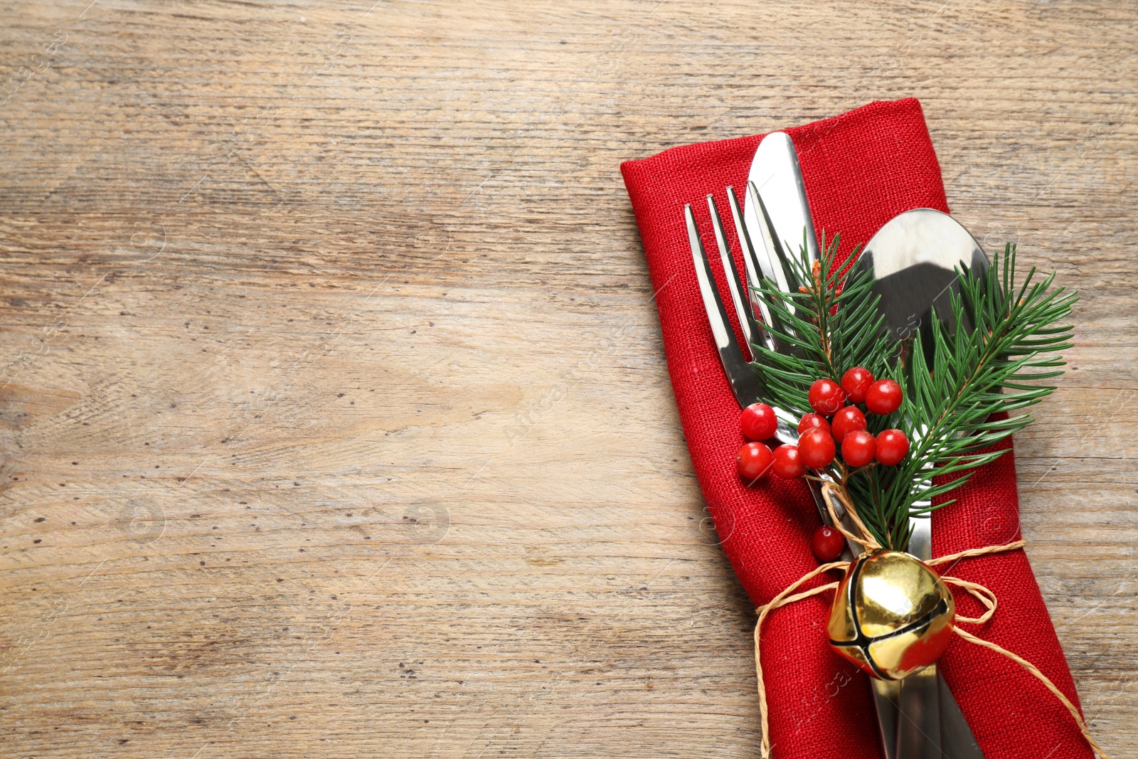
- Report the depth value at the gold jingle bell. Give it in mm.
- Roughly 216 millimeters.
- If I'm looking through this camera, how far away is the green evergreen sprig (mm)?
- Roughly 243 millimeters.
- distance from camera to the fork tine at (720, 322) (mm)?
- Roughly 270 millimeters.
- Need depth of the berry cluster from the camera. Give it in mm.
- Roughly 242 millimeters.
- How far off is the surface at (279, 269) from whoever took this picture (mm)?
- Roughly 295 millimeters.
- Estimate the real-world distance between the fork tine at (720, 322) and the green evergreen sprig at (927, 370). Give it in mm.
- Roughly 61 millimeters.
- What's the as-the-crow-flies distance from the surface at (327, 570) to the fork at (745, 309) (mm)?
- Roughly 155 millimeters.
- Find the distance between the fork at (745, 309) and the camera. Give it in mm.
- Roughly 269 millimeters.
